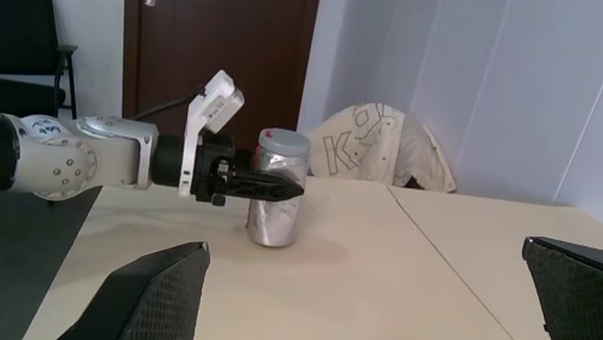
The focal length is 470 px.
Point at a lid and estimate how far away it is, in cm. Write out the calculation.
Position in the image: (285, 142)
Endpoints: (259, 138), (309, 146)
Apparent size = sqrt((309 - 259)^2 + (146 - 138)^2) = 51 px
True size ≈ 5.0 cm
Depth = focal length * true size / apparent size = 470 * 5.0 / 51 = 46.1 cm
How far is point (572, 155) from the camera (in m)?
0.898
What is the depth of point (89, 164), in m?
0.399
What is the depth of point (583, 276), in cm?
8.1
